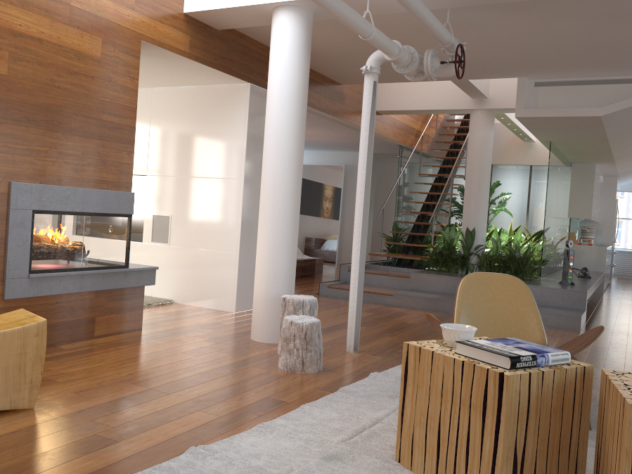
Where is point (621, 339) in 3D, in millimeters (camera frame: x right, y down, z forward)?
(3035, 1014, 6230)

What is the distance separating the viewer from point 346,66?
696 cm

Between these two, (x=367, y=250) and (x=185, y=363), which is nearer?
(x=185, y=363)

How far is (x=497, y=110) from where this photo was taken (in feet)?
27.1

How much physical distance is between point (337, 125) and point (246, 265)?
11.6 feet

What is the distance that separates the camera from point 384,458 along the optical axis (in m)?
2.65

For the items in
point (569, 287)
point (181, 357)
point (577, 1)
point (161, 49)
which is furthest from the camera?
point (569, 287)

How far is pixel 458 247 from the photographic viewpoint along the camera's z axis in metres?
9.42

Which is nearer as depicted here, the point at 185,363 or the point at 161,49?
the point at 185,363

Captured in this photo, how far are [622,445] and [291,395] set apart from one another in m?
1.93

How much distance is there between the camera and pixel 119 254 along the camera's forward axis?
187 inches

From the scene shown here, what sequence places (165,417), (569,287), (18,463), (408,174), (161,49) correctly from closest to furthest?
(18,463), (165,417), (161,49), (569,287), (408,174)

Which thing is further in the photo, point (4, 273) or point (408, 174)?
point (408, 174)

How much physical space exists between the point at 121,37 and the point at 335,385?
294cm

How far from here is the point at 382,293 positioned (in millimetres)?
7599

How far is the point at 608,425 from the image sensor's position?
2.17 metres

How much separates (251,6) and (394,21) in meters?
1.23

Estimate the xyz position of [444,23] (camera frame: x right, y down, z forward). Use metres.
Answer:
(0.98, -1.63, 4.73)

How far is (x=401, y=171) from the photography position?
10455mm

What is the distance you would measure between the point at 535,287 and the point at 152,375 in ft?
16.7

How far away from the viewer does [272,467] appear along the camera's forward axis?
2.50 meters

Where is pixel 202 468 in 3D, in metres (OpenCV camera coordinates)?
(-0.45, 0.90, 2.45)

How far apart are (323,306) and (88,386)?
3.88m
